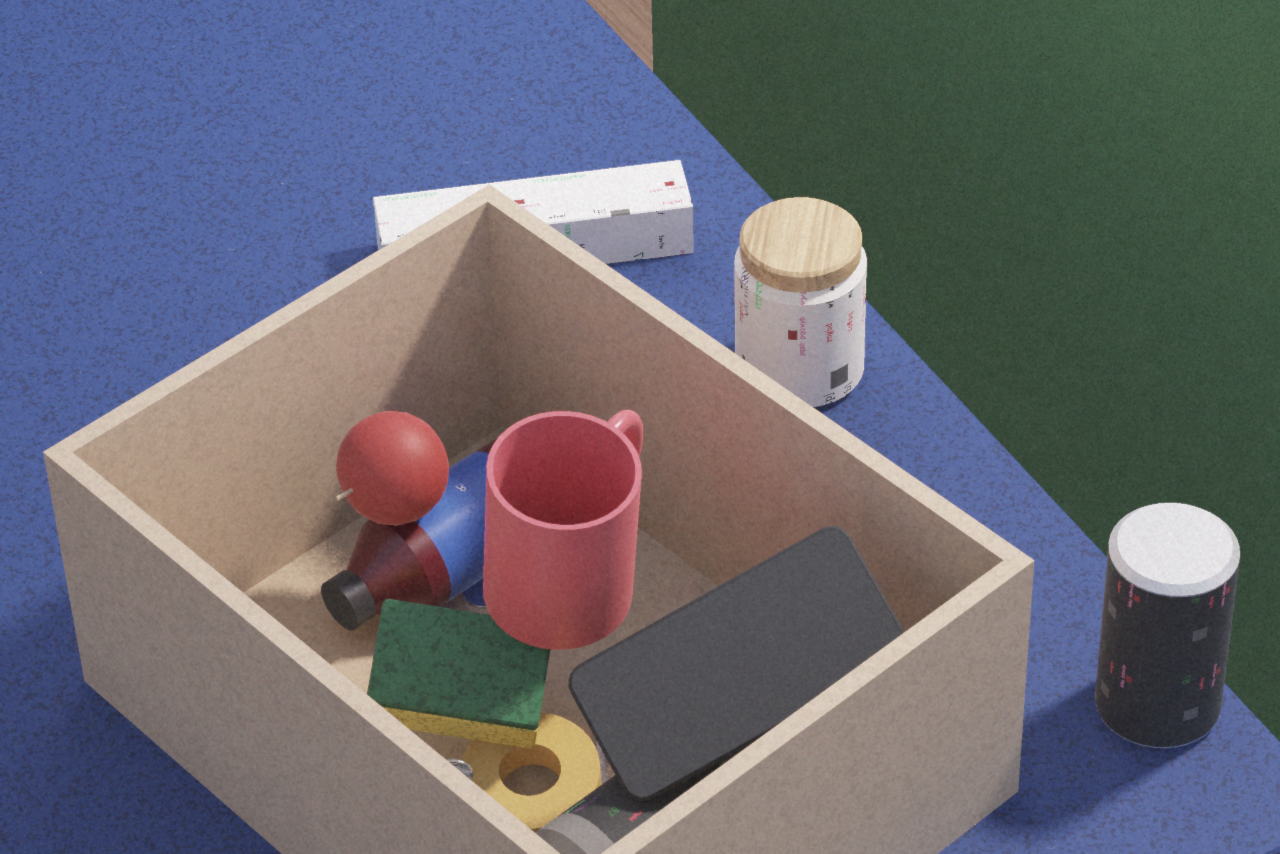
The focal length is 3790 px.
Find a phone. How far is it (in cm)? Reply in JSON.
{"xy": [732, 663], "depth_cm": 186.6}
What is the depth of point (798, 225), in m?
2.128
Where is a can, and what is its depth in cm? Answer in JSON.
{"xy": [1166, 624], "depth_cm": 190.9}
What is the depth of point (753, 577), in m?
1.874
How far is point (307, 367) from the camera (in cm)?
201.1
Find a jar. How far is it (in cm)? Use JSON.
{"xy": [802, 297], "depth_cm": 210.9}
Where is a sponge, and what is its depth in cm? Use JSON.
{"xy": [457, 674], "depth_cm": 192.8}
